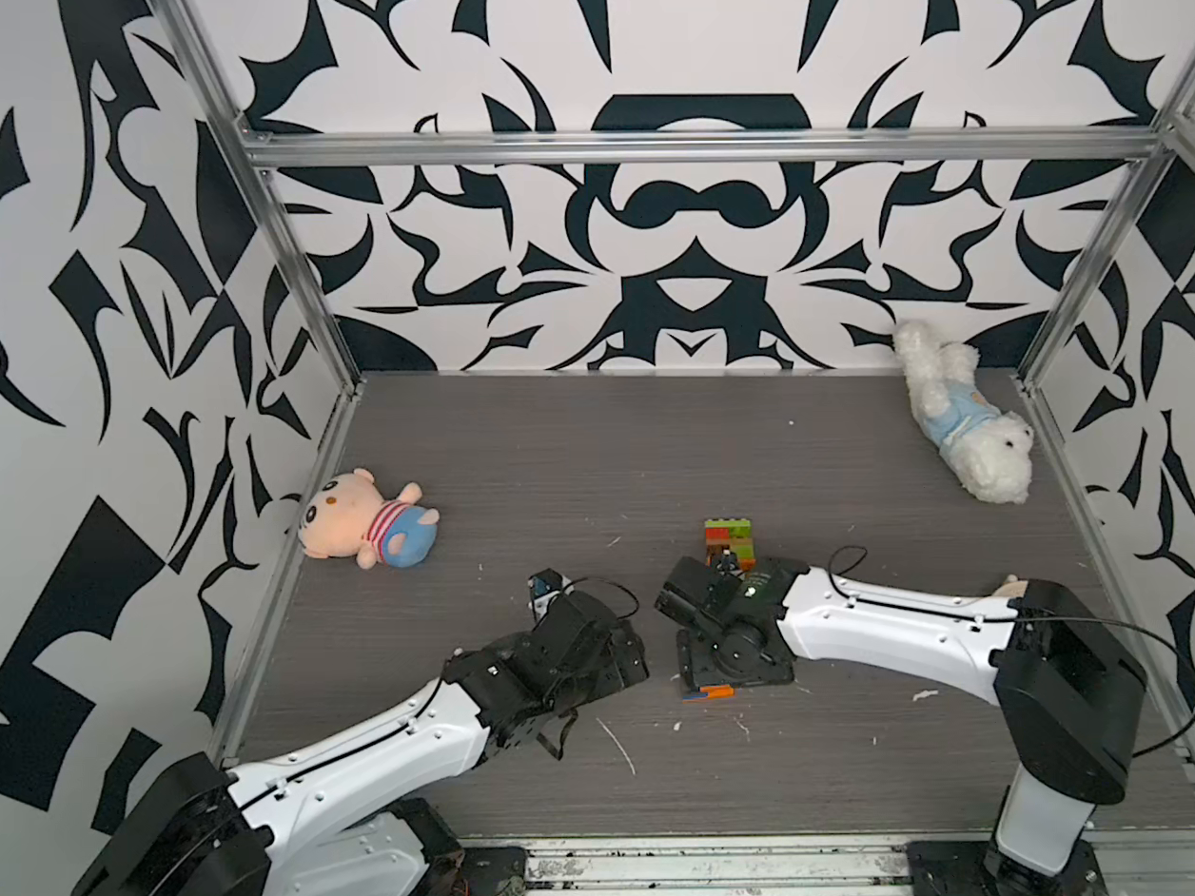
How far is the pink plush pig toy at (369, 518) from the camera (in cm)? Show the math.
Opposite edges: (299, 504), (439, 533)
Physical span ≈ 18.5 cm
Span in the image = sqrt((439 - 299)^2 + (533 - 504)^2) = 143 px
Focal length ≈ 720 px
Distance from the camera = focal length * physical span / span in the image = 720 * 18.5 / 143 = 93.1 cm
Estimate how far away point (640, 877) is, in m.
0.765
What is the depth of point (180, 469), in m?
0.851
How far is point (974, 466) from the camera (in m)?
0.997
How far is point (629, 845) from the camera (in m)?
0.777
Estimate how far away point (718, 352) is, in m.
1.249
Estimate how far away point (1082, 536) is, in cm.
106.6
